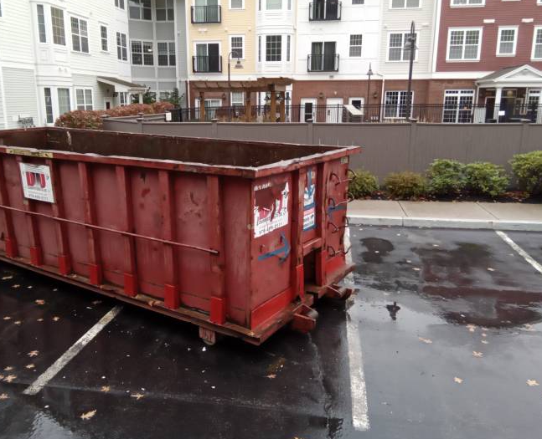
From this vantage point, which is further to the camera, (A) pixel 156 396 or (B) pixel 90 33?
(B) pixel 90 33

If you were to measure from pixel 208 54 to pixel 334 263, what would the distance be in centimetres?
3161

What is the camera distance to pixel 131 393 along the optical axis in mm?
4417

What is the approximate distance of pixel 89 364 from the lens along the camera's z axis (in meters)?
4.89

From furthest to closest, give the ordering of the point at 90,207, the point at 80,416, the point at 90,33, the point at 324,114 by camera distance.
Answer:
1. the point at 324,114
2. the point at 90,33
3. the point at 90,207
4. the point at 80,416

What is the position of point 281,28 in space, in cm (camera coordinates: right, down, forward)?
(68, -1325, 3292)

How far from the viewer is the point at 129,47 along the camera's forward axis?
33975mm

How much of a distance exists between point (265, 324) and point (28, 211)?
12.5ft

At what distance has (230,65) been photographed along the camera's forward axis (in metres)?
34.6

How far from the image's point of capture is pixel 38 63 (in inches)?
903

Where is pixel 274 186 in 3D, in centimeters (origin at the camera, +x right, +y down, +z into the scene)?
(3, -34, 482)

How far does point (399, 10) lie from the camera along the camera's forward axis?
3233 cm

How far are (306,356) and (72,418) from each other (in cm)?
237

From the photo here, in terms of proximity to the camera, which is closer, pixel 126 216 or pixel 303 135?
pixel 126 216

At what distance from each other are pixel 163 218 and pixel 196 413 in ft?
6.60

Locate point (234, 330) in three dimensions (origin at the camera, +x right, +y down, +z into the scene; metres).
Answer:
(-0.37, 1.13, 4.86)

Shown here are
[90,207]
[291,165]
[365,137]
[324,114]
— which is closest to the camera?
[291,165]

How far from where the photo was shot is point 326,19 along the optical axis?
107 feet

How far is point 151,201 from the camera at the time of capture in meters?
5.30

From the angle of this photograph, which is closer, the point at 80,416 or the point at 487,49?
the point at 80,416

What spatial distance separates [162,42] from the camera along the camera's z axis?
37.0 meters

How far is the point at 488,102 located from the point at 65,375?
108 ft

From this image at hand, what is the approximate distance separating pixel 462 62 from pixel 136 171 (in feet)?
105
